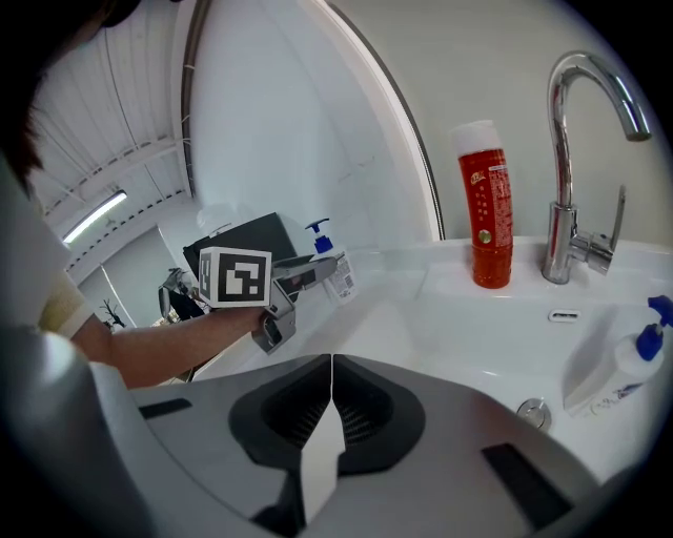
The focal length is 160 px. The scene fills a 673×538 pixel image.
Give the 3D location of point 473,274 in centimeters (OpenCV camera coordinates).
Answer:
(21.4, 0.4, 20.1)

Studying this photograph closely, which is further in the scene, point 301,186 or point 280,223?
point 280,223

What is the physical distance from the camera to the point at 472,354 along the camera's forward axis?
5.30 inches

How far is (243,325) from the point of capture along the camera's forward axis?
0.21m

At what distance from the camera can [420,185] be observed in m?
0.34

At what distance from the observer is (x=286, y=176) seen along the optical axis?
0.48 meters

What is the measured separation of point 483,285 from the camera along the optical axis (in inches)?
7.32

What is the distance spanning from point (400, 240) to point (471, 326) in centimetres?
23.1

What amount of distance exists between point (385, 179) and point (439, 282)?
226 millimetres

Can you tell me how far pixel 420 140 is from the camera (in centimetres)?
30.0

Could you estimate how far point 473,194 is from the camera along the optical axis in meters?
0.14

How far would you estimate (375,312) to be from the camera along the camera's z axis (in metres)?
0.27

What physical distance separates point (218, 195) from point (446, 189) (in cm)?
163.8

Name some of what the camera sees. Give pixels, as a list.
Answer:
- blue cap [650, 342]

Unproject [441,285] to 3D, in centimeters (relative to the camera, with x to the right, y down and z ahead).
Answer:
(18.1, 2.2, 24.3)

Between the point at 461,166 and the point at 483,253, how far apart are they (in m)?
0.12

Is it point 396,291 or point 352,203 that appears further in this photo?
point 352,203

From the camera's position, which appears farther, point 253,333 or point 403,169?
point 403,169
